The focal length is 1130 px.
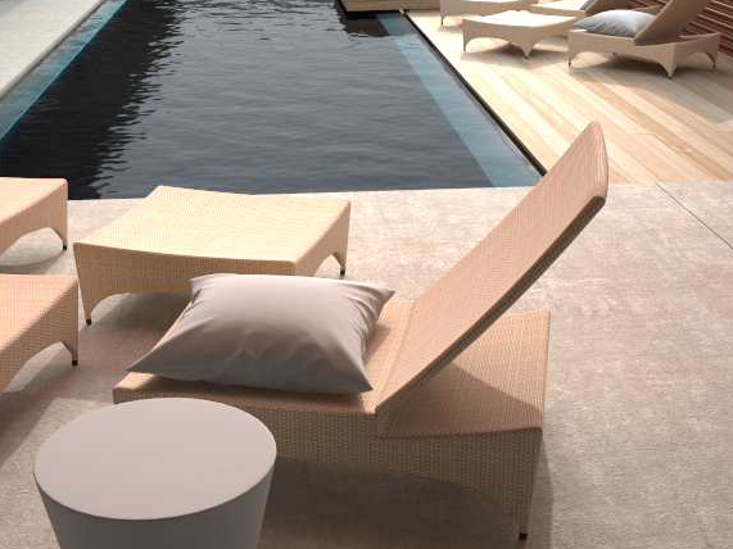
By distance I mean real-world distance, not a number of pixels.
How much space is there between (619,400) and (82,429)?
5.37 ft

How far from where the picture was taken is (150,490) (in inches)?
82.5

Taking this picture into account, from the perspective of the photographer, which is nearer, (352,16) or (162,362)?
(162,362)

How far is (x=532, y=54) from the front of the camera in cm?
1032

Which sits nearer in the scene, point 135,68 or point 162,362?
point 162,362

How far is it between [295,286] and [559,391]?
920mm

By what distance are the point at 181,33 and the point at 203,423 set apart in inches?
396

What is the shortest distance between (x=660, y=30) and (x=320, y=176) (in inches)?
160

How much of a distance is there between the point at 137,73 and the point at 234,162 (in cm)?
320

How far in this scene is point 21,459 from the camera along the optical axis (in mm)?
2963

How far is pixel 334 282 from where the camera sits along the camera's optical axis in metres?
2.98

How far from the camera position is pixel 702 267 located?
4.32m

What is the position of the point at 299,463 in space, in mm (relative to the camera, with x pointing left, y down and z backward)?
(175, 490, -2963)

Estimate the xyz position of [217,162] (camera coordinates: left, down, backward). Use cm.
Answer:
(92, -70, -695)

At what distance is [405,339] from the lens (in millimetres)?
2996

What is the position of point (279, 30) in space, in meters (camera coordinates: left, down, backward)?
(0.93, -2.61, -11.98)

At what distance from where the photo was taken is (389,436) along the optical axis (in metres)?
2.63

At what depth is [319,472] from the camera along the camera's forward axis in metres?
2.92

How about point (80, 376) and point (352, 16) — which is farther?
point (352, 16)

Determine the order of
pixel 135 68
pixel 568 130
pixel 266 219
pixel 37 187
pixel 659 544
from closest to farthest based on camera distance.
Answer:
pixel 659 544
pixel 266 219
pixel 37 187
pixel 568 130
pixel 135 68

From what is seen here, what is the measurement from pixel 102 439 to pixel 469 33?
28.6 ft

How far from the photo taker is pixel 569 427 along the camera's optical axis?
316cm

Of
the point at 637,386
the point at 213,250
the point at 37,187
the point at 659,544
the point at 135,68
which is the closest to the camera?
the point at 659,544
